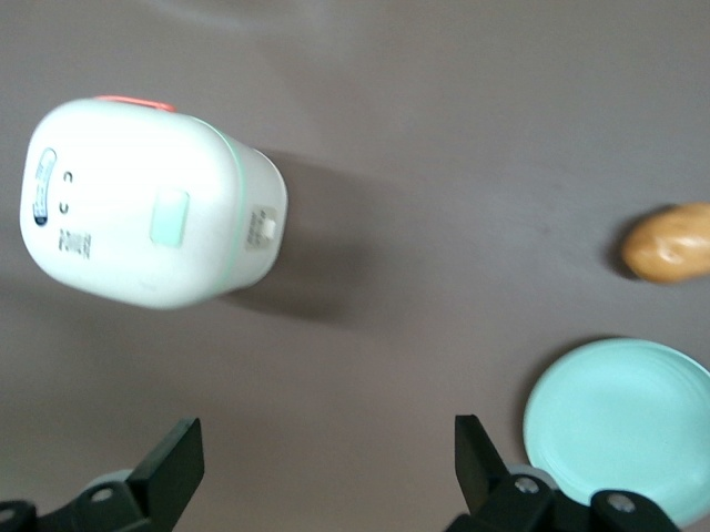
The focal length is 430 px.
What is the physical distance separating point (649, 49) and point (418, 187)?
10.43 inches

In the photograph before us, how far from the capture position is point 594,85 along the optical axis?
0.435m

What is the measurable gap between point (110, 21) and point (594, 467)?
757 mm

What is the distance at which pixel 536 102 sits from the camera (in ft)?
1.460

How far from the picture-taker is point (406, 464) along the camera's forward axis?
0.492 m

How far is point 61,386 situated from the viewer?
0.564m

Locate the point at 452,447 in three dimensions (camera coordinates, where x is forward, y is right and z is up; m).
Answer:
(0.482, 0.104, -0.205)

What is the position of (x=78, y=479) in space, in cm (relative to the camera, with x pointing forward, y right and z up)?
(56.9, -37.9, -28.6)

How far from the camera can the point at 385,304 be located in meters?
0.485

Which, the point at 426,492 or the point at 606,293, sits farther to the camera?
the point at 426,492

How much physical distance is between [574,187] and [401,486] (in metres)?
0.385

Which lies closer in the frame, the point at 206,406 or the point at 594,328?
the point at 594,328

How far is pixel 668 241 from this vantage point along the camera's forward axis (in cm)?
39.5

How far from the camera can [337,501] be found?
50.8cm

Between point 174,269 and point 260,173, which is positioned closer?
point 174,269

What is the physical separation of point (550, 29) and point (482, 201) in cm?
18.8

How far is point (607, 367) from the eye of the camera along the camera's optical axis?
0.442 m

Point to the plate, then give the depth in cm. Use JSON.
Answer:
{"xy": [620, 426], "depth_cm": 44.4}
